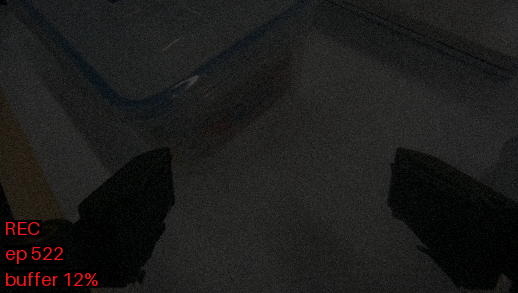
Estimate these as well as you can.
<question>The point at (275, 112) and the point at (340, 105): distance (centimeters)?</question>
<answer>4.5</answer>
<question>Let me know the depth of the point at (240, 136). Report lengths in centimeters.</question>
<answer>17.5</answer>
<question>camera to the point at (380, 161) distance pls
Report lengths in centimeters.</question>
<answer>15.9</answer>
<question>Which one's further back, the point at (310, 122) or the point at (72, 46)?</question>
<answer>point at (310, 122)</answer>
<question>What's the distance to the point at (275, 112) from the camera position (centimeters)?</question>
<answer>18.4</answer>
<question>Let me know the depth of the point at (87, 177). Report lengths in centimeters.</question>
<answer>16.6</answer>
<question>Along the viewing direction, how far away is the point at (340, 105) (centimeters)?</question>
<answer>18.3</answer>
